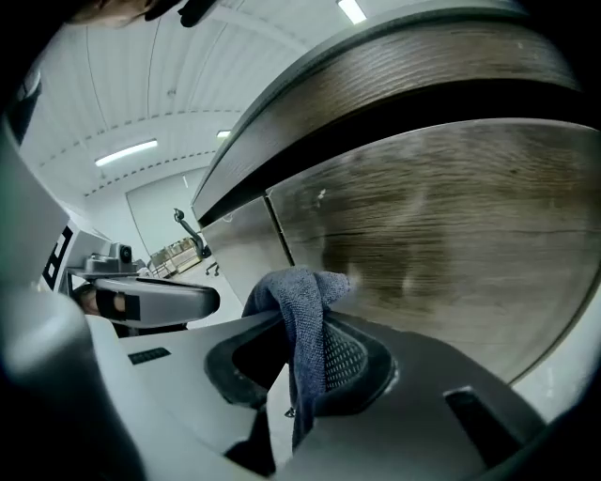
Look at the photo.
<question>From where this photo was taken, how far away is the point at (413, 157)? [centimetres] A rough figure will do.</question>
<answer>about 7 centimetres</answer>
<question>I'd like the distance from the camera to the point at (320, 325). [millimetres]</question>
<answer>about 81 millimetres</answer>
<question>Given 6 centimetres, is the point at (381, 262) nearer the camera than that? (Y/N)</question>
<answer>N</answer>
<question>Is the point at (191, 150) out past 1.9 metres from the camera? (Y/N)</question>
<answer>Y</answer>
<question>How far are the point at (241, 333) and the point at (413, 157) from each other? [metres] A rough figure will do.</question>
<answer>about 0.14 metres</answer>
